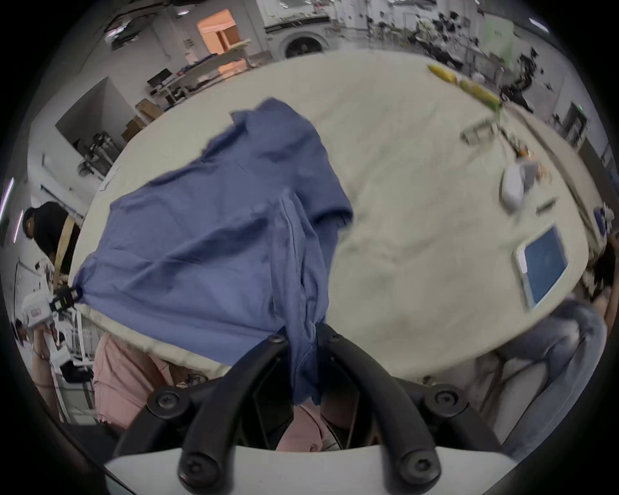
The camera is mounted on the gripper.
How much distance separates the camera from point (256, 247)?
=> ~18.8 cm.
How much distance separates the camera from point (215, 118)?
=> ~35.5 cm.
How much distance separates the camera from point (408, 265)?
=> ~14.9 cm.
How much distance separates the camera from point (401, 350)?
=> ~13.1 cm.
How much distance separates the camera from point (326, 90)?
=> ~30.2 cm.
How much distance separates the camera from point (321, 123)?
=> ~24.9 cm.
